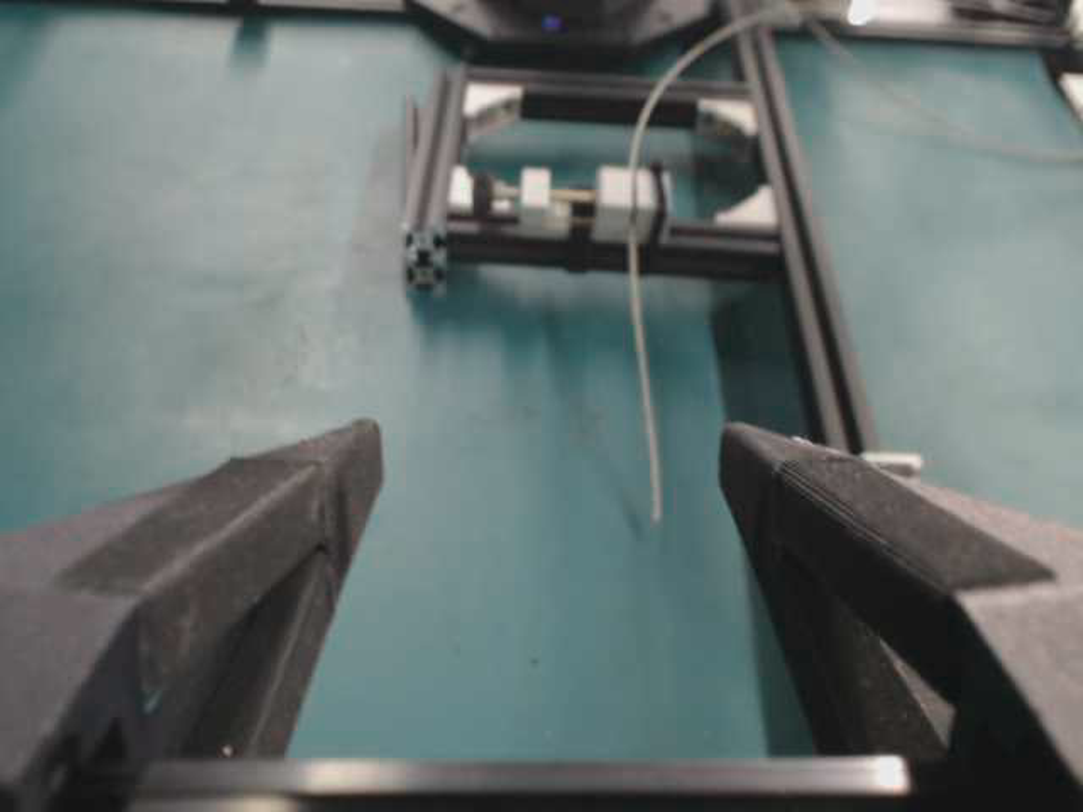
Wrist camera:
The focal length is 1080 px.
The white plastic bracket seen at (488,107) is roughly 24mm across.
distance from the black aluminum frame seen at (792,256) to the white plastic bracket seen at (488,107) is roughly 180mm
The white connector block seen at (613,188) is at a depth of 463mm.
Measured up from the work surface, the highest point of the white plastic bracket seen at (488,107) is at 32mm.
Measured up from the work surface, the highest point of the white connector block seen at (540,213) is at 52mm.
